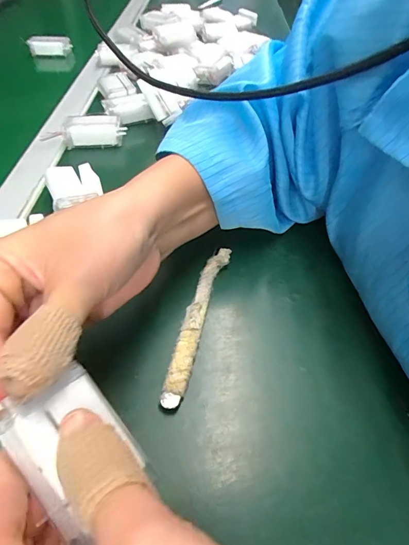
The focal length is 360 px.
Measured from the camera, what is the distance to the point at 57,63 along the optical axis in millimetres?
611

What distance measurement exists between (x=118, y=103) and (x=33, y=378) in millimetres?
378

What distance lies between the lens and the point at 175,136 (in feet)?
0.90

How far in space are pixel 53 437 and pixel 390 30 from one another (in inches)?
9.27

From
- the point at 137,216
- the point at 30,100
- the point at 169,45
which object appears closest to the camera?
the point at 137,216

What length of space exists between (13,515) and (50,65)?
0.68 metres

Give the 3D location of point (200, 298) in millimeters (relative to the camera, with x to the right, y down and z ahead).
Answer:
(-3, 18, 253)

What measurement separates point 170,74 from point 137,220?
39.5 centimetres

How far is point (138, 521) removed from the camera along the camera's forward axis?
0.10m

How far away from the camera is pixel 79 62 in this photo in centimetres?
63.7

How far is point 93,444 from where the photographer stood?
0.12 metres

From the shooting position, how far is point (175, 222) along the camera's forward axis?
219 mm

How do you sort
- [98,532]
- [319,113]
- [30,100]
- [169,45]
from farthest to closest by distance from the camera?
[30,100] → [169,45] → [319,113] → [98,532]

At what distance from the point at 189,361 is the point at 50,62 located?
0.61m

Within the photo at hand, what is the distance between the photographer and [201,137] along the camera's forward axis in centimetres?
26.5

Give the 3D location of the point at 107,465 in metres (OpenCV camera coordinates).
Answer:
(-0.031, 0.061, 0.115)

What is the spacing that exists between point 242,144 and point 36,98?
0.86 m

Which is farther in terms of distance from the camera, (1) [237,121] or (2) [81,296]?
(1) [237,121]

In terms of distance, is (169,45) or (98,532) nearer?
(98,532)

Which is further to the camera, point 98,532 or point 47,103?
point 47,103

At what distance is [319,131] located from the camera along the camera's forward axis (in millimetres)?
239

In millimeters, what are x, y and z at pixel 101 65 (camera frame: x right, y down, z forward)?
(-158, -317, 555)

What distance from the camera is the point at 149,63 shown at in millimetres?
525
